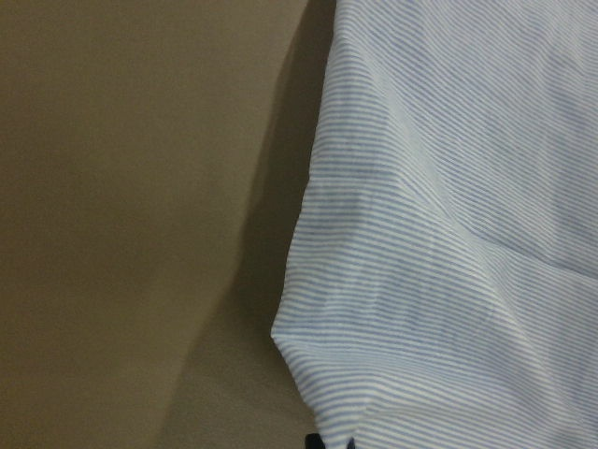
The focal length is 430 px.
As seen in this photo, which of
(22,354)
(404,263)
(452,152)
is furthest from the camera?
(452,152)

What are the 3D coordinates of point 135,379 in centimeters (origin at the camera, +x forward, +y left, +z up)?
(16.7, 6.3, -5.9)

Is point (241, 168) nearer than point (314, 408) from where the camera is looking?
No

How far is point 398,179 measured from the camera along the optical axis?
179mm

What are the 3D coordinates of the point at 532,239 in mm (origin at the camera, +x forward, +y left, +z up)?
(233, -125, -7)

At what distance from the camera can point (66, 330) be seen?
15.8cm

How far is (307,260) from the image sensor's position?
174 mm

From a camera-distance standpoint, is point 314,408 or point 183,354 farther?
point 183,354

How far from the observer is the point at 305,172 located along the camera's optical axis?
0.19m

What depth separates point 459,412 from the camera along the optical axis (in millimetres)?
194

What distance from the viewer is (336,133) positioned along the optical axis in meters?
0.18

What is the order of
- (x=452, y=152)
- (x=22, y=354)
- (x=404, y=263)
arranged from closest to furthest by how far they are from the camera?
(x=22, y=354), (x=404, y=263), (x=452, y=152)

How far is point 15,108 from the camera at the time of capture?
15.1 centimetres

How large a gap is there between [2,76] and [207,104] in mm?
71

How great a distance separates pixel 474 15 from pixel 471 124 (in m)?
0.06

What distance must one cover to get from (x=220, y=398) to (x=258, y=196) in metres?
0.09

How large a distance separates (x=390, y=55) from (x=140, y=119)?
4.57 inches

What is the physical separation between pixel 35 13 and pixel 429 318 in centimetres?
19.4

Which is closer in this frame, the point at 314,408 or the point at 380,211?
the point at 314,408

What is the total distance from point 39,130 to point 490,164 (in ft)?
0.67

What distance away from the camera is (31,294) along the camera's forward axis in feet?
0.51

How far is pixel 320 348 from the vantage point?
0.556 ft

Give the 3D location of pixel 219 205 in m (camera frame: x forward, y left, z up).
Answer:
(0.178, 0.033, 0.009)
